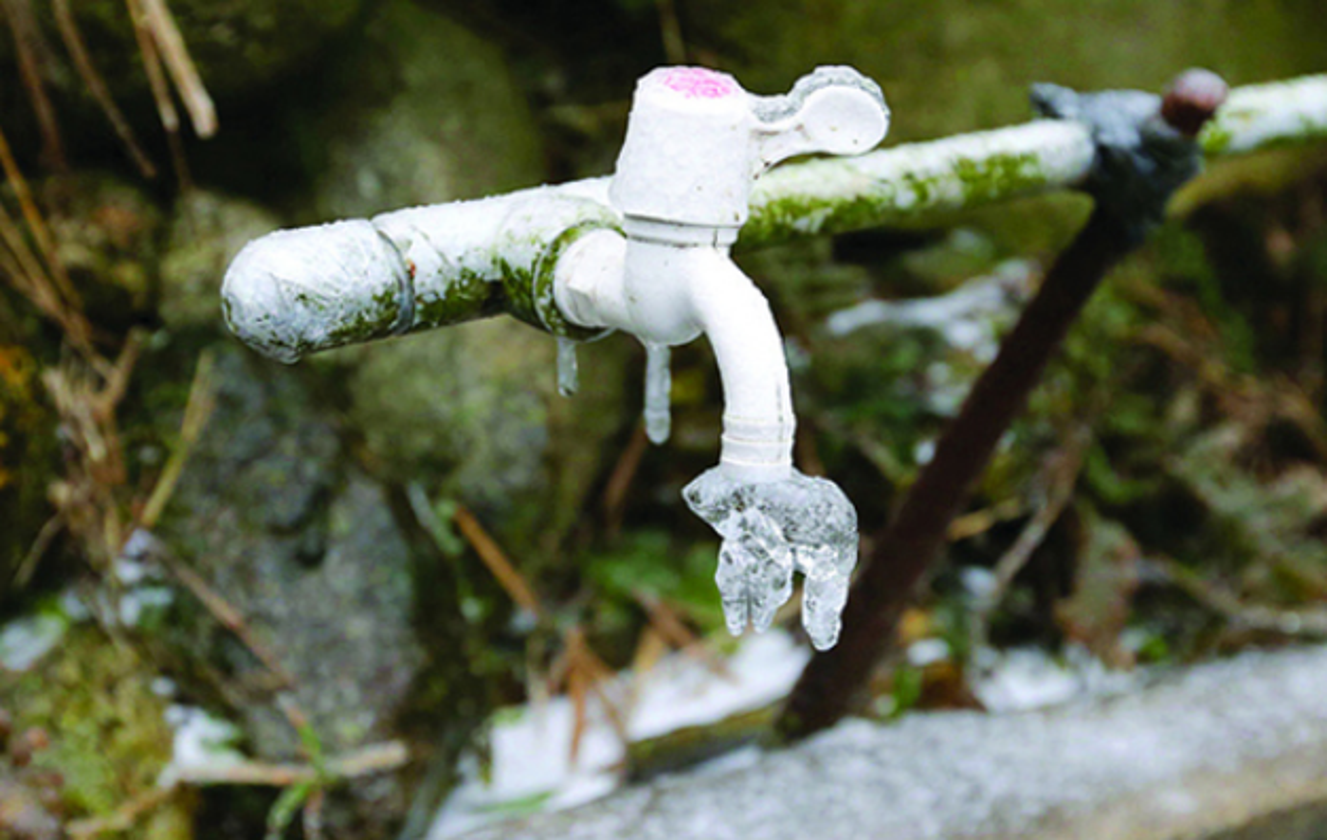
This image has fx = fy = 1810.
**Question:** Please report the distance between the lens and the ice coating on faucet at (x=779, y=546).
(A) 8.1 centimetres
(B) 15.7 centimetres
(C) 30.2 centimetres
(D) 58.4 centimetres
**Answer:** D

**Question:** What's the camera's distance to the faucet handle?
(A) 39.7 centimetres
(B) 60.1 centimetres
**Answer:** B

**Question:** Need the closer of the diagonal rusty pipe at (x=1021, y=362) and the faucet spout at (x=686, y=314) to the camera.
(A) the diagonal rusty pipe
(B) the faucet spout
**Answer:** B

